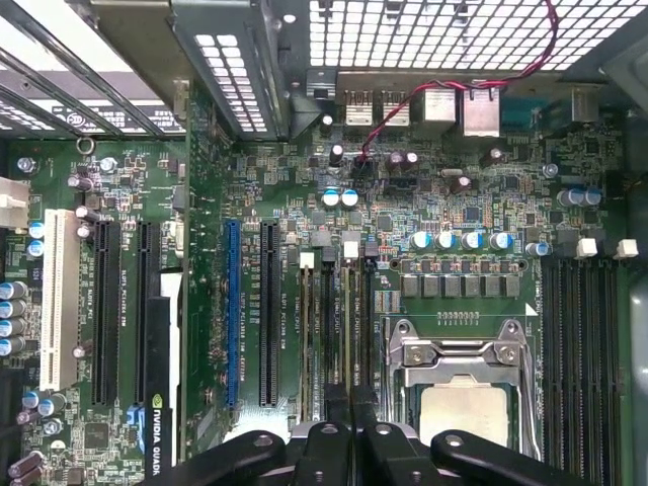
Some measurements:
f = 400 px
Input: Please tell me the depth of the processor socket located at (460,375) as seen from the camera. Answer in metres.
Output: 0.198 m
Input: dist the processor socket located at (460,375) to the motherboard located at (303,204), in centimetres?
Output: 11.6 cm
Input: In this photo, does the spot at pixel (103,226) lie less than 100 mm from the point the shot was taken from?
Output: no
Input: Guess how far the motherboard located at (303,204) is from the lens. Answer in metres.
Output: 0.206 m
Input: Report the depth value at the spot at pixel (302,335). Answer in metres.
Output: 0.203 m
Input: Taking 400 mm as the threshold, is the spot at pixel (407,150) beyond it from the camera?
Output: no
